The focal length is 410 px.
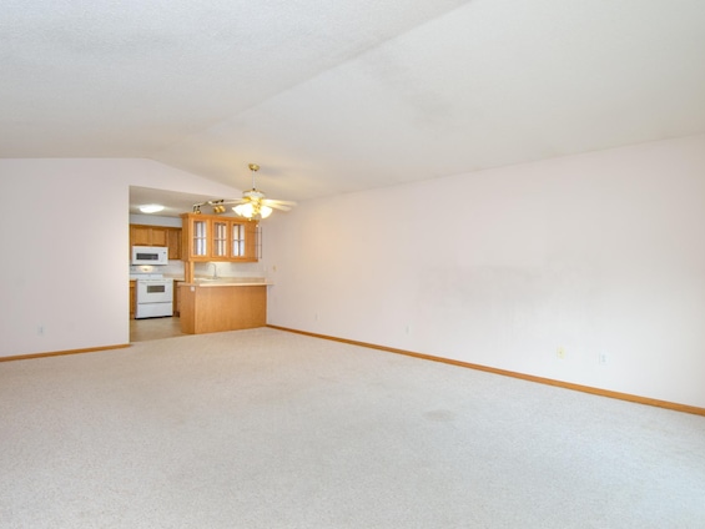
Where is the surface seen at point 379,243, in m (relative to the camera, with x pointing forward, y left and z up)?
(6.11, -0.41, 0.31)

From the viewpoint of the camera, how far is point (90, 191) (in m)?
5.88

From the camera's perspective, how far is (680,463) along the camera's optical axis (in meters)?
2.58

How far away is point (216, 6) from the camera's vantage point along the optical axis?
2266mm

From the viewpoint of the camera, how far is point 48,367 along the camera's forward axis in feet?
16.3

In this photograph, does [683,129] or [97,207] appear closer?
[683,129]

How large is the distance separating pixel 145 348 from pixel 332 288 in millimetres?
2927

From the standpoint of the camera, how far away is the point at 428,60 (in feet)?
9.67

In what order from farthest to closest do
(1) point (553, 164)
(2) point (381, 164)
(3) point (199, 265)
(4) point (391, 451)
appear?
1. (3) point (199, 265)
2. (2) point (381, 164)
3. (1) point (553, 164)
4. (4) point (391, 451)

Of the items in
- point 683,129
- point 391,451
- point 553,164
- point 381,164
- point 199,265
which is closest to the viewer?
point 391,451

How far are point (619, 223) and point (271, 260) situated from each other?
19.7ft

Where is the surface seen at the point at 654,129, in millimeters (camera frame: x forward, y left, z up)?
(3490, -2625, 1177)

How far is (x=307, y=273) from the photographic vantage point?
24.0 feet

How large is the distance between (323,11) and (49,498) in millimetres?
3077

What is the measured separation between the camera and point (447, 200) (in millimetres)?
5285

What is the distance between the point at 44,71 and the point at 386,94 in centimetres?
251

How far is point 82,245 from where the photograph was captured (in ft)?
19.1

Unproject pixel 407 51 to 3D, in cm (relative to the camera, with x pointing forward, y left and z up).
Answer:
(288, -39, 150)

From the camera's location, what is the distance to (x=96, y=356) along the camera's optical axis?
5579 millimetres

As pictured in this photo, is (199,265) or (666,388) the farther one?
(199,265)

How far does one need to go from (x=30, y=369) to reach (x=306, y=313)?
3.85m

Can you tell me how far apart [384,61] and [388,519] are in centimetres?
296

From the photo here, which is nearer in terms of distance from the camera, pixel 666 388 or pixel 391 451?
pixel 391 451
